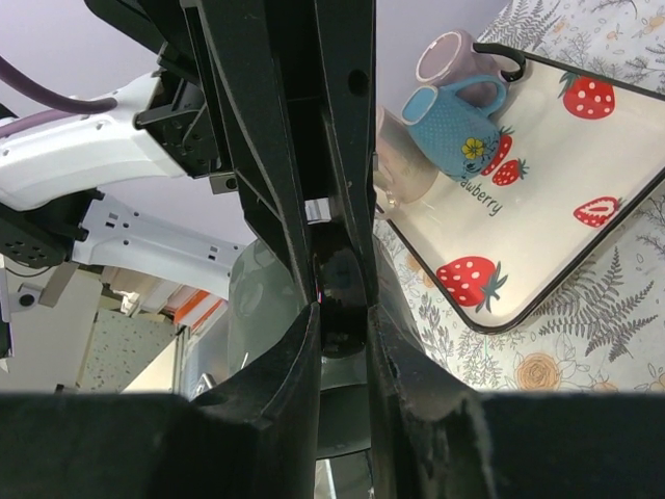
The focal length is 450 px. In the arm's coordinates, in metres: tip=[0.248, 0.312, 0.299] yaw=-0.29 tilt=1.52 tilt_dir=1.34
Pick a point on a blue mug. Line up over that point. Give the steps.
Blue mug: pixel (454, 132)
Going straight down, the gripper lands at: (657, 447)
Offset right in the picture ≈ -0.062 m
Offset up in the picture ≈ 0.326 m
Picture right, in the arm's axes = (cos(yaw), sin(yaw)) = (cos(-0.29), sin(-0.29)) = (0.958, -0.286)
Picture up, in the arm's axes = (-sin(yaw), cos(yaw)) = (0.286, 0.958)
Move = offset right * picture right + offset up * picture up = -0.062 * (0.958, -0.286) + 0.326 * (0.286, 0.958) = (0.034, 0.330) m
Target = tip + move = (0.248, 0.312) + (0.034, 0.330) = (0.282, 0.642) m
Length of the move = sqrt(0.034^2 + 0.330^2) = 0.332 m
Lined up to begin with (within 0.02 m)? 0.332 >= 0.02, so no
